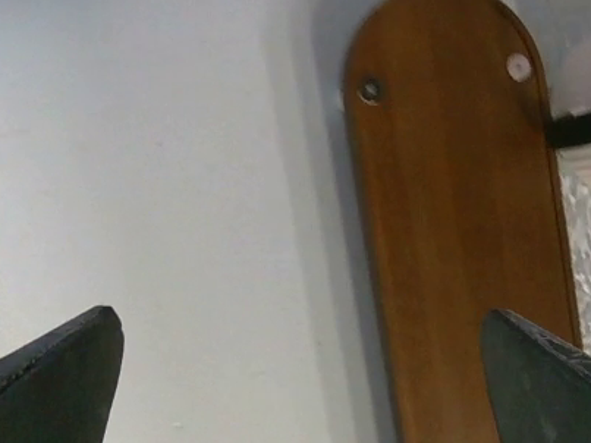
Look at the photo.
Prompt: I want to know how far point (30, 385) is from the camera. Report lengths in centimetres. Reply in plain English.
Response: In this image, the depth of point (30, 385) is roughly 10.1 cm.

Prompt: Could you tell me how far apart point (368, 90) and point (30, 385) really are? Report lengths in centimetres. Reply in plain English.
Response: The segment joining point (368, 90) and point (30, 385) has a length of 20.8 cm.

Prompt: How far off is point (368, 90) from whoever took this picture? Report lengths in centimetres. Reply in plain English.
Response: The scene depth at point (368, 90) is 27.6 cm.

